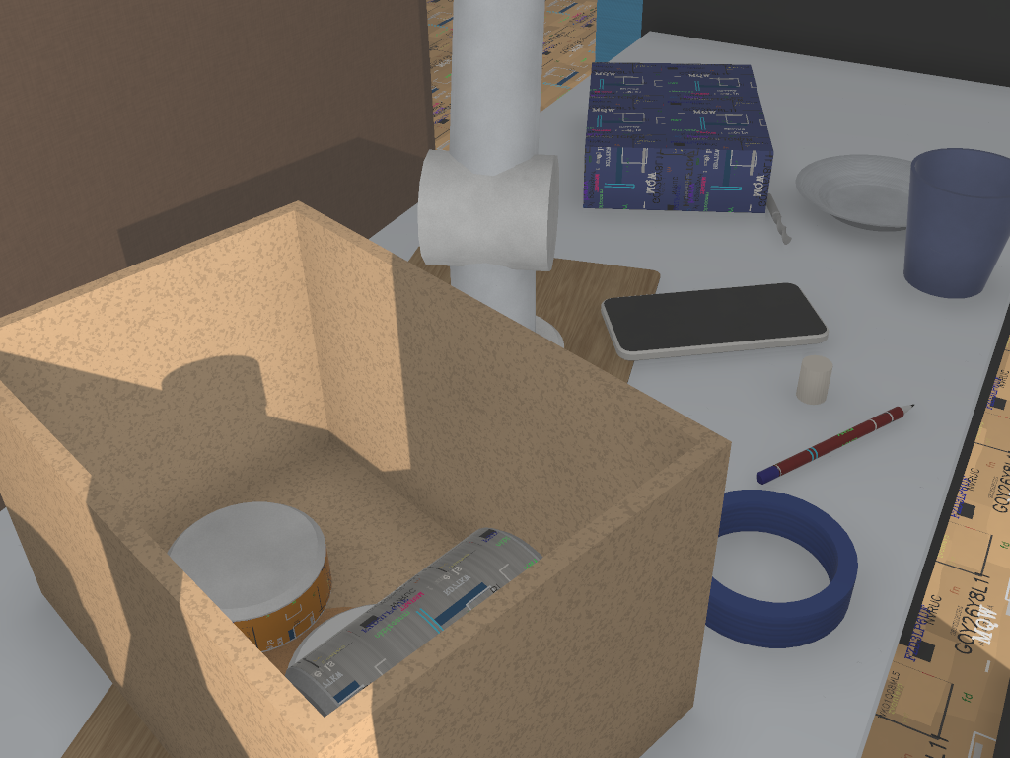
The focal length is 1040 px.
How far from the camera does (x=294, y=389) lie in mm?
637

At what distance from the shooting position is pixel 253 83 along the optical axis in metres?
1.240

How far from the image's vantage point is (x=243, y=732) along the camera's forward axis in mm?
362

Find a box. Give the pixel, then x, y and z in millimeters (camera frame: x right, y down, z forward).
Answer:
[676,138], at (152, -213, 921)

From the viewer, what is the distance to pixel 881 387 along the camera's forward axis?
72.2 cm

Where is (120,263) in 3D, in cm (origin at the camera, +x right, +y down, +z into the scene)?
(-42.0, -12.7, 113.7)

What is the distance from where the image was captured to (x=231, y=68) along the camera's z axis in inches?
47.26

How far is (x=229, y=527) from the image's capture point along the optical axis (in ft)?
1.839

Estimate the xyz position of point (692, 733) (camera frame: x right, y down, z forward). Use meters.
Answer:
(0.091, 0.172, 0.503)

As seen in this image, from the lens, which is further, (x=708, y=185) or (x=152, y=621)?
(x=708, y=185)

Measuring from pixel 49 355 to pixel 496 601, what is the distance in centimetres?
28.9

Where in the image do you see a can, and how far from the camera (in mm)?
(259, 568), 536 mm

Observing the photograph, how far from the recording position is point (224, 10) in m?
1.165

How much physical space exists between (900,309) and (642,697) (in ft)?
1.513

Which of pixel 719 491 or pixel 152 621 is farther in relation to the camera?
pixel 719 491

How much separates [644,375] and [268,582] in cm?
32.2

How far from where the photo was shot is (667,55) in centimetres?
126.3

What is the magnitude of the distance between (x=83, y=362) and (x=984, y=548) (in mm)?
1721

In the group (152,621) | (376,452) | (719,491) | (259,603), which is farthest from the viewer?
(376,452)
